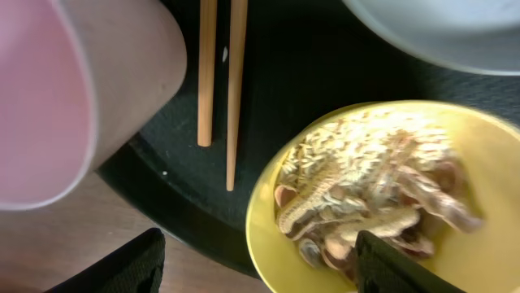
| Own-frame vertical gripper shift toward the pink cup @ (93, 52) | up |
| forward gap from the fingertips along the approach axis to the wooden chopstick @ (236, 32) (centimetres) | 6.9 |
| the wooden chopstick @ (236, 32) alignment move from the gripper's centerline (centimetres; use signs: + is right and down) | -1.1, -6.8 |
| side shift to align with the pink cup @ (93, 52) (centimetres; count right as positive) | -4.0 |
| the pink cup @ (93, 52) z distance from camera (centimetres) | 6.3 |
